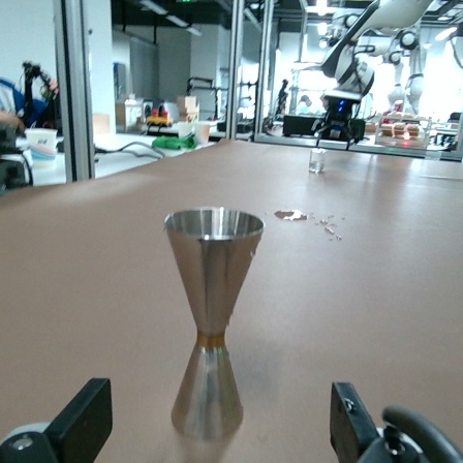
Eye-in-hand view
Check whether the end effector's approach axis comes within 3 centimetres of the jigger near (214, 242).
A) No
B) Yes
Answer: A
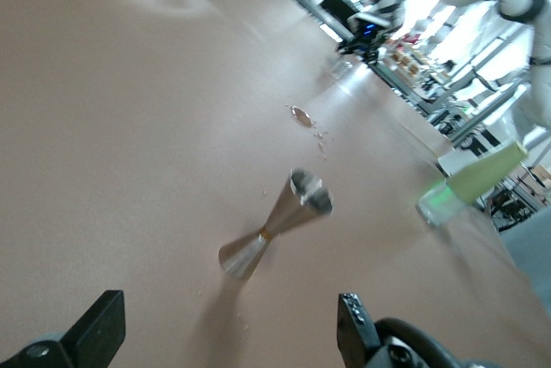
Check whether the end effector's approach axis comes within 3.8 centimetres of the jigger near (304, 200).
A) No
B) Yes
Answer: A
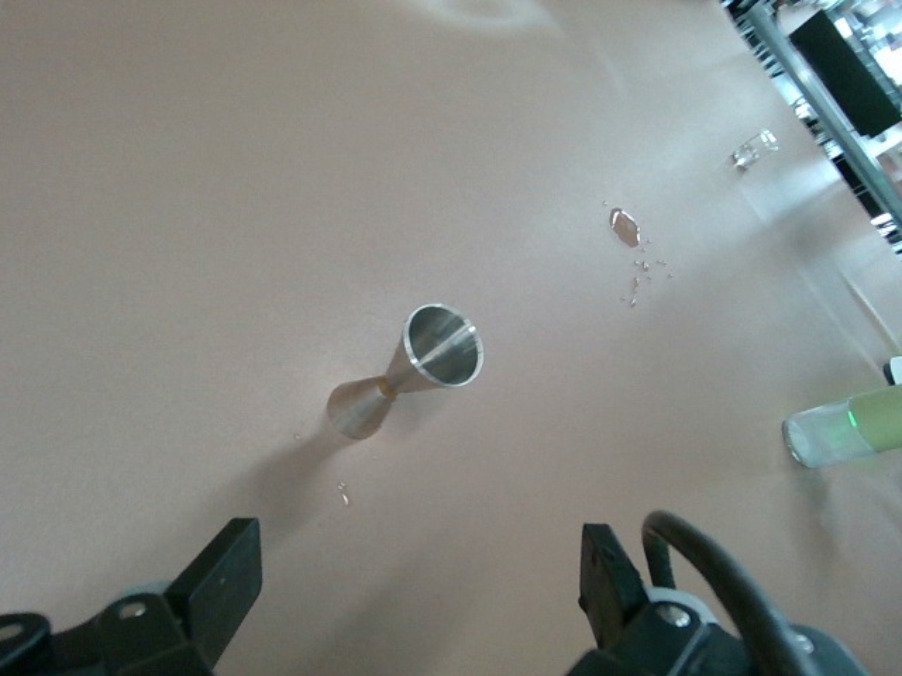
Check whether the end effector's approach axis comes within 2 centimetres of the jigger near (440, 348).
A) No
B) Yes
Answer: A
